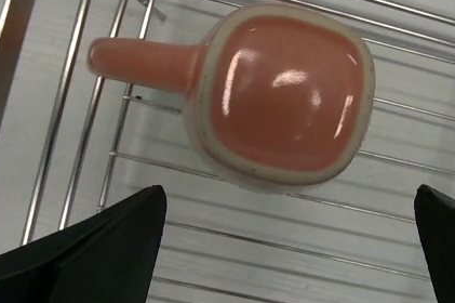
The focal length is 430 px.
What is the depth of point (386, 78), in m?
0.257
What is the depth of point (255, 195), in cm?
25.1
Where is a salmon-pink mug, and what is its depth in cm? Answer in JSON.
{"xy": [283, 96], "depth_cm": 12.0}
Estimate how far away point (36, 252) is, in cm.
8.4
